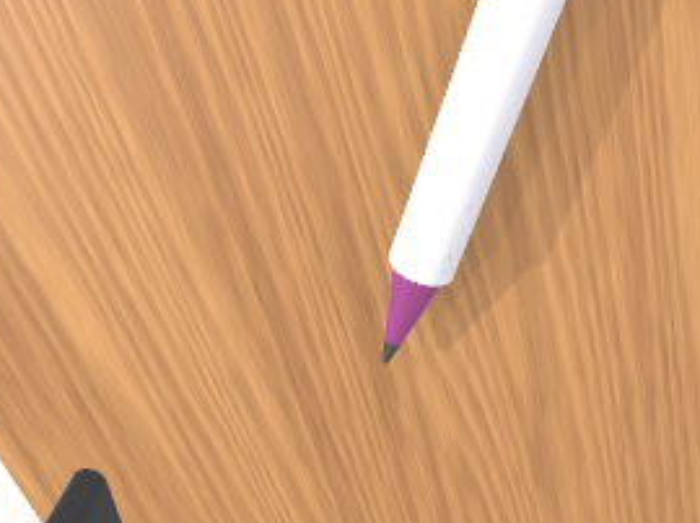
Depth of the marker near (483, 104) from the viewer? Tell me briefly.
Roughly 197 millimeters from the viewpoint.
depth of the surface at (257, 350)
Answer in a sentence.
It's roughly 262 millimeters from the lens.
how far is it the surface at (154, 146) to the surface at (257, 350)
Tell me briefly.
Around 61 millimeters.
Quick one: depth of the surface at (182, 76)? Answer in a sentence.
Its depth is about 227 millimeters.
Checking: how far is the marker near (483, 104) from the surface at (138, 47)? Tell me briefly.
80 millimeters or so.
Of the surface at (123, 368) and the surface at (154, 146), which one is farther from the camera? Tell me briefly.
The surface at (123, 368).
